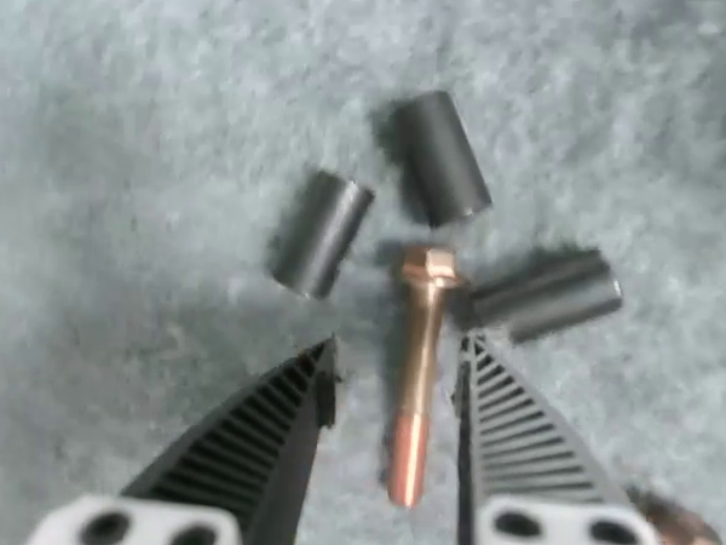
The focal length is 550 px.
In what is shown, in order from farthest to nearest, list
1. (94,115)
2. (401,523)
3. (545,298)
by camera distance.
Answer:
(94,115), (401,523), (545,298)

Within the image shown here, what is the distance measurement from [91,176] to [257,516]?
0.144 meters

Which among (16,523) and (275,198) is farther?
(16,523)

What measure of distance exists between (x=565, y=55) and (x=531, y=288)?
64 millimetres

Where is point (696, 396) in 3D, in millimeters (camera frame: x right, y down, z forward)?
(86, 32, 143)

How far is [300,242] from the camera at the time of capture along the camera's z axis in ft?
0.495

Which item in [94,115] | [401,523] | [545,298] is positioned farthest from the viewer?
[94,115]

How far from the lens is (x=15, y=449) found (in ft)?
0.632

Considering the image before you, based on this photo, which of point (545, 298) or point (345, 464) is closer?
point (545, 298)

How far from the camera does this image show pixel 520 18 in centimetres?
15.0

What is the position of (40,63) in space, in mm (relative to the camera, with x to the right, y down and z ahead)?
(-111, -72, 187)

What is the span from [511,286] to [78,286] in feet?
0.466

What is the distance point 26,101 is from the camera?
189 mm

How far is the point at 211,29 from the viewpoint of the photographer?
17.1 centimetres

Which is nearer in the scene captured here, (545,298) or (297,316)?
(545,298)

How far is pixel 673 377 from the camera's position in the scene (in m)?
0.144

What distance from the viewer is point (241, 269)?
0.559ft

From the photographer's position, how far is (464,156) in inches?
5.59

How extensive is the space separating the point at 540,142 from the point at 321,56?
69 mm

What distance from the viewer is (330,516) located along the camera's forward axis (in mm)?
166

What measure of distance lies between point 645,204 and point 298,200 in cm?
9.6

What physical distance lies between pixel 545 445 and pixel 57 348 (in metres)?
0.166

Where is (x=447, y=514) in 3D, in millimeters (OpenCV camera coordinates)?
(24, 70, 158)
